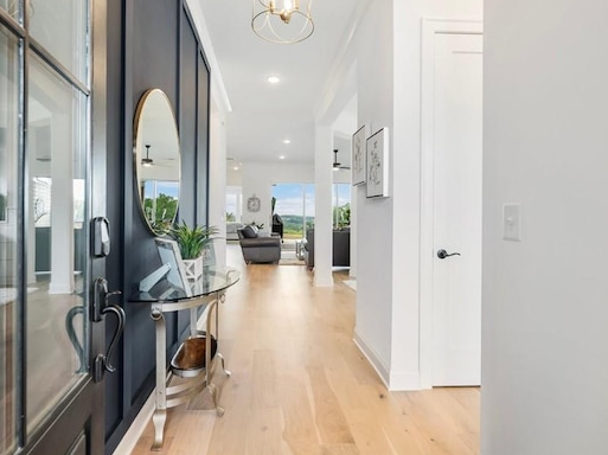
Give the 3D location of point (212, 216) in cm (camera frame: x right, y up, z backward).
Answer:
(-119, 15, -452)

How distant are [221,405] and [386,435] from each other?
0.95m

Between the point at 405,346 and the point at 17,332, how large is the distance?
220cm

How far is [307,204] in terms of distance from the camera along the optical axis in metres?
12.8

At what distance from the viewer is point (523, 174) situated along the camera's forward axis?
1210 mm

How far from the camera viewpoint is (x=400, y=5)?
91.9 inches

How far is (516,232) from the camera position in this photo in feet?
4.07

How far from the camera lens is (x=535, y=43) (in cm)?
114

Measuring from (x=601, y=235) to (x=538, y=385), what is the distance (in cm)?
52

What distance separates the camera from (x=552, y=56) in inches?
42.0

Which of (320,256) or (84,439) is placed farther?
(320,256)

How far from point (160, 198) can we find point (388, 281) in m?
1.60

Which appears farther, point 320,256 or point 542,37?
point 320,256

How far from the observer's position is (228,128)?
7.29 meters

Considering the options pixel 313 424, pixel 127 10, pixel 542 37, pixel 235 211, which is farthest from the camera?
pixel 235 211

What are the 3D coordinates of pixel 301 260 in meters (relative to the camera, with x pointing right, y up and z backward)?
(-0.09, -0.80, -8.91)

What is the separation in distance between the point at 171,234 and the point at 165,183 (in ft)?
1.08

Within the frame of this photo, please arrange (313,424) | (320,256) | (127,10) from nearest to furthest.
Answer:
(127,10) → (313,424) → (320,256)

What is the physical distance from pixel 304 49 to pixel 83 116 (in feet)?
11.2

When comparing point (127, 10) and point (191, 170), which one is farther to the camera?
point (191, 170)

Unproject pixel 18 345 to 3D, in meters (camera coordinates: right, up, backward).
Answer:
(-0.58, -0.24, -0.70)

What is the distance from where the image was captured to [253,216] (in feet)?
40.8

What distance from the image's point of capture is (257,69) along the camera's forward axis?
172 inches
